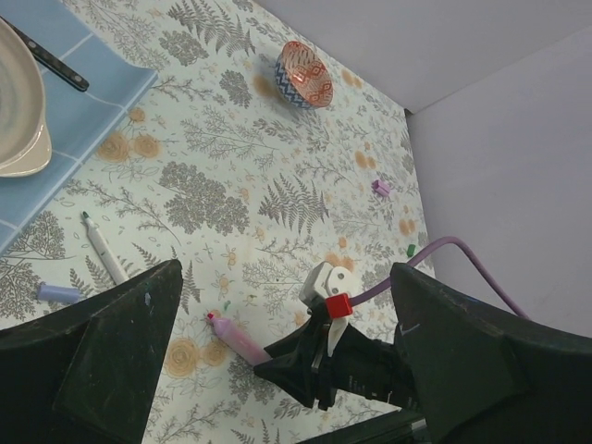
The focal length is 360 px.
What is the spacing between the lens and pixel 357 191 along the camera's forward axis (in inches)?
27.70

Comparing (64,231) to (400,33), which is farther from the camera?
(400,33)

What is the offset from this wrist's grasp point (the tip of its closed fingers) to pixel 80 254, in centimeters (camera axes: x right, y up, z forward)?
(-19.5, -1.0, 18.8)

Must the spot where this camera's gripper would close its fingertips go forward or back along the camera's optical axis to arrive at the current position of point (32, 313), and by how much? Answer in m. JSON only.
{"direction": "forward", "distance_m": 0.152}

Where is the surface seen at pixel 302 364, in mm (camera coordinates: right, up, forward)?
(13, -137, 355)

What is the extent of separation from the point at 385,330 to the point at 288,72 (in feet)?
1.53

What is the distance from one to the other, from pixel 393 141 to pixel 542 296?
1.507 feet

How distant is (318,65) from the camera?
632mm

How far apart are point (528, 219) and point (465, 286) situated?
0.20m

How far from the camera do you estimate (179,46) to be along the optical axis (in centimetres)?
49.0

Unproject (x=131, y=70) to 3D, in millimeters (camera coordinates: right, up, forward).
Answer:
(-183, 180, 419)

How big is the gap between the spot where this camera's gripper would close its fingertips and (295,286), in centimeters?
37.9

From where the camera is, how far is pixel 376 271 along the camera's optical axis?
0.67 m

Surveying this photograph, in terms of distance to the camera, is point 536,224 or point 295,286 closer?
point 295,286

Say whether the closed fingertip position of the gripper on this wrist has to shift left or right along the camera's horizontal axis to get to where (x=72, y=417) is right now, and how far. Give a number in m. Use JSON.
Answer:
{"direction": "left", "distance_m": 0.044}

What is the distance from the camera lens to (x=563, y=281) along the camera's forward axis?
70.2 cm

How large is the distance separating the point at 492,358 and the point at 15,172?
0.35m

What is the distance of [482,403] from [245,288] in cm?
39.5

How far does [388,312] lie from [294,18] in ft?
1.92

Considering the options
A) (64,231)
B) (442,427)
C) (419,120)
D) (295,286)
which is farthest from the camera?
(419,120)

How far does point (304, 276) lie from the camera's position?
540mm

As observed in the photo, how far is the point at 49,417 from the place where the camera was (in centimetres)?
6.9

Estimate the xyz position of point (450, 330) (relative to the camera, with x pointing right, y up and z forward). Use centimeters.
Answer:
(4.2, -2.7, 9.4)

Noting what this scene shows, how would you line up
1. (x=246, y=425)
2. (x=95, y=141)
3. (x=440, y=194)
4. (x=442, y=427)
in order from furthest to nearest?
1. (x=440, y=194)
2. (x=246, y=425)
3. (x=95, y=141)
4. (x=442, y=427)

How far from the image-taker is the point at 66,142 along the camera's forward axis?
343 millimetres

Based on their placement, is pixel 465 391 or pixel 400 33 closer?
pixel 465 391

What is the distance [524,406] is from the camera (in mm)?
65
